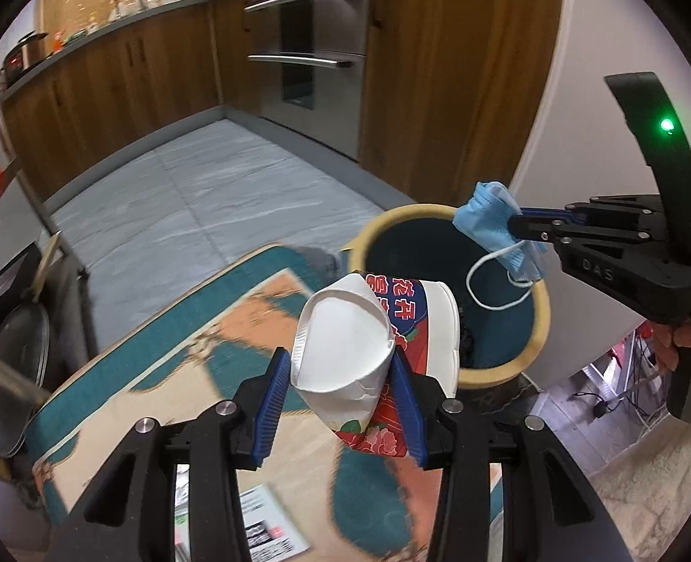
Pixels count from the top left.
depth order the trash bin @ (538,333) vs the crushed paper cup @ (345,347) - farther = the trash bin
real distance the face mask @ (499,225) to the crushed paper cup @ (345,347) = 153 millimetres
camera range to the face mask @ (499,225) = 185 millimetres
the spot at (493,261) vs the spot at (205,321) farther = the spot at (493,261)
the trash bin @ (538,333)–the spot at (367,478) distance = 237 millimetres
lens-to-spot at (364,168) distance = 737 millimetres
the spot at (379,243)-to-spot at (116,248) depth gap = 310 millimetres
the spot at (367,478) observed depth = 198 millimetres
